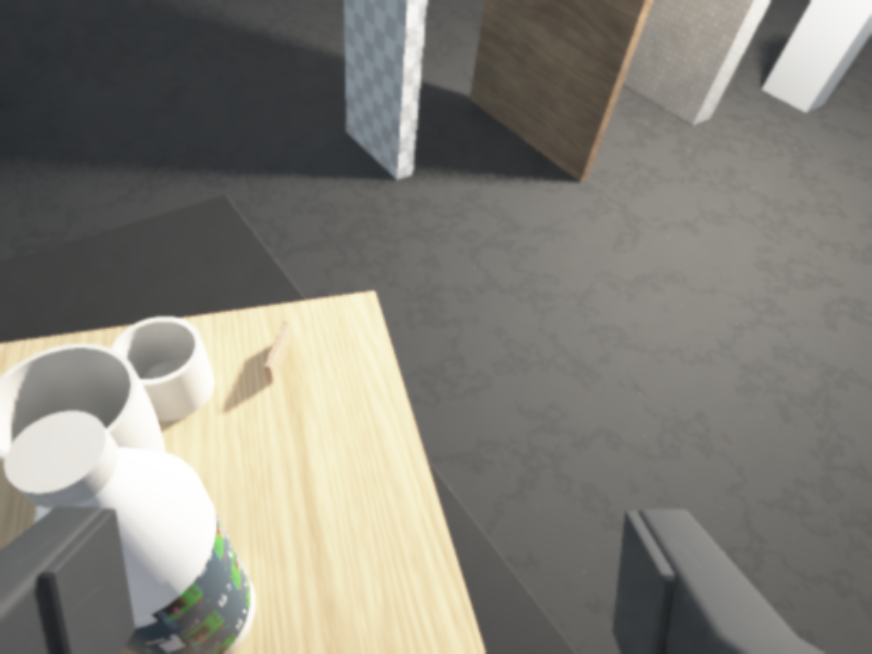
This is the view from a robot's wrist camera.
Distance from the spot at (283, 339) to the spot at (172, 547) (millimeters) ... 257
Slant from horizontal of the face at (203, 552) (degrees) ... 90
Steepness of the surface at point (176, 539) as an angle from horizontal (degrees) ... 64
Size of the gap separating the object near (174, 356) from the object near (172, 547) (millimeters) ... 111
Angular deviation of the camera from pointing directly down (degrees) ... 41
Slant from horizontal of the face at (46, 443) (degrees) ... 0
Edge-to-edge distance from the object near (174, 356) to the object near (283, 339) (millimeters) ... 42
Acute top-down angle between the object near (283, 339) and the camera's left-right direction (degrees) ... 81
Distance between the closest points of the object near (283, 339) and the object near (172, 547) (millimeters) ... 142
